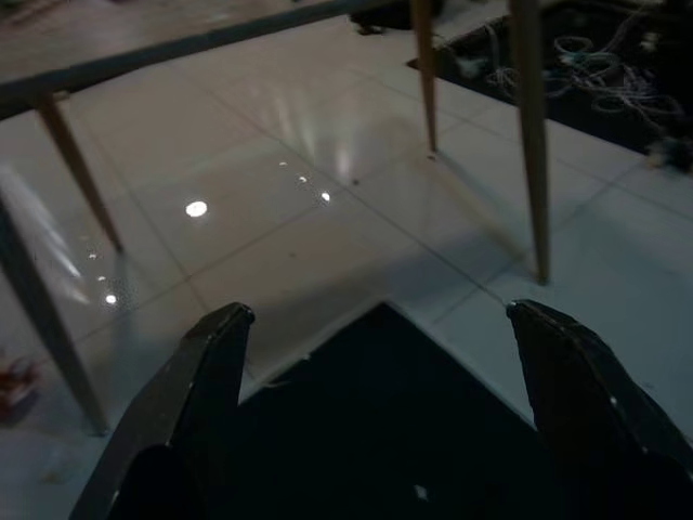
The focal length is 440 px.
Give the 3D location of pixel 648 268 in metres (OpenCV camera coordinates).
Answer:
(0.675, 0.018, 1.006)

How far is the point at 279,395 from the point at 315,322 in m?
0.18

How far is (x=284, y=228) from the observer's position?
1.21m

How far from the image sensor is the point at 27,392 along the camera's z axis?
94.7 centimetres

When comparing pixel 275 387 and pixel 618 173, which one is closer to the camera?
pixel 275 387

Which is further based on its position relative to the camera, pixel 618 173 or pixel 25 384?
pixel 618 173

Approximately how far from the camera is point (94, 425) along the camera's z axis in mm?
847

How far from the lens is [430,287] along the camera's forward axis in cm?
102.8

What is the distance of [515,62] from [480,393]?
0.60 m

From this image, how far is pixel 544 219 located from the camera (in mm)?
906

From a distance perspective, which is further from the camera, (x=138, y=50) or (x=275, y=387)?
(x=275, y=387)

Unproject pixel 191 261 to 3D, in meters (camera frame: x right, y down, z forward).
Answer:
(-0.417, 0.004, 1.157)

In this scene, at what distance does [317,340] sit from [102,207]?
2.151 ft

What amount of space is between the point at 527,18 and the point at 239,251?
2.689 ft

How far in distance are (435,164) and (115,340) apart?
979mm

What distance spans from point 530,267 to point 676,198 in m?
0.47

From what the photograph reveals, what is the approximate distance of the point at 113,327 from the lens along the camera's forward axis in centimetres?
103.8

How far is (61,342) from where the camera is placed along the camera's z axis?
0.74 meters

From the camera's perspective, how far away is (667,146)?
3.904 ft

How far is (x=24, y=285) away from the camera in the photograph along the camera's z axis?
2.183 feet

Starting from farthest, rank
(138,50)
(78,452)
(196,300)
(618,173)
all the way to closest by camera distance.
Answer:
(618,173)
(196,300)
(78,452)
(138,50)

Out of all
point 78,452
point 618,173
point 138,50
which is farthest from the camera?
point 618,173

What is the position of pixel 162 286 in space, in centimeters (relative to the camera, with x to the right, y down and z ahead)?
(-47.0, 6.7, 110.8)
